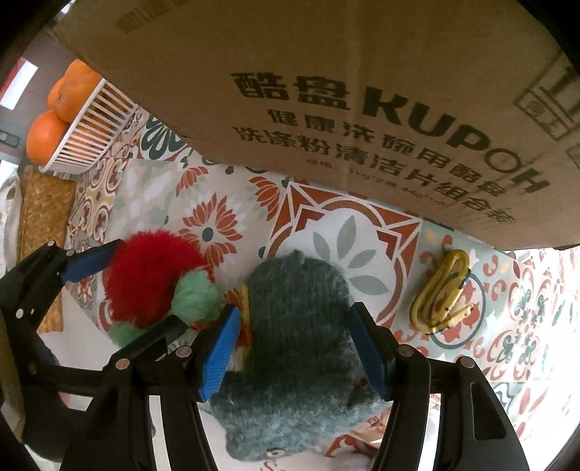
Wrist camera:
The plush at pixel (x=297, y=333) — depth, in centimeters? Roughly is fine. 12 cm.
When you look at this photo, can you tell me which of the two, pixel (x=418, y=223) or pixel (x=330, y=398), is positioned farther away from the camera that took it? Pixel (x=418, y=223).
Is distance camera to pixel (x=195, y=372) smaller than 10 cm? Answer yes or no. Yes.
